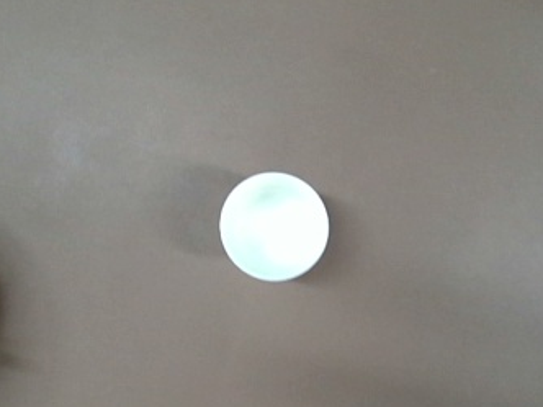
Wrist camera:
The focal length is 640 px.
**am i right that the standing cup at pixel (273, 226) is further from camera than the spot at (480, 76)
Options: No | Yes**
No

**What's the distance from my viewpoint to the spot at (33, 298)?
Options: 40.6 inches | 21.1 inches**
21.1 inches

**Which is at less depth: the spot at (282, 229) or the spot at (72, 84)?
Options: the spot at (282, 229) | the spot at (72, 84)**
the spot at (282, 229)

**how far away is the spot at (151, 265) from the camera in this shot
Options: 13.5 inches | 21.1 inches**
21.1 inches

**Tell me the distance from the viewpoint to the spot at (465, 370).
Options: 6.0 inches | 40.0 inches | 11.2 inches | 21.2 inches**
21.2 inches

